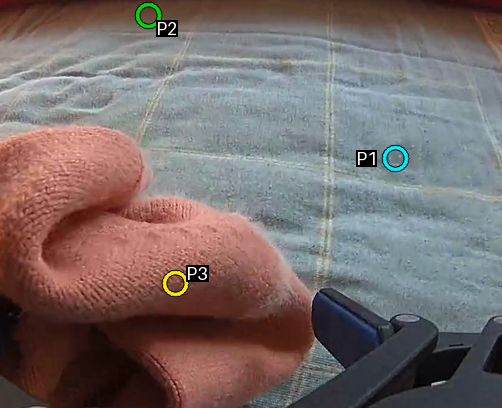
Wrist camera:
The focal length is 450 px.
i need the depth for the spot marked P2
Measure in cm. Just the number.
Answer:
52.9
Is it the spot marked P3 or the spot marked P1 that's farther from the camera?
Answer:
spot marked P1
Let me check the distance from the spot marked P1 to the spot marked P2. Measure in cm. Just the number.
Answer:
36.9
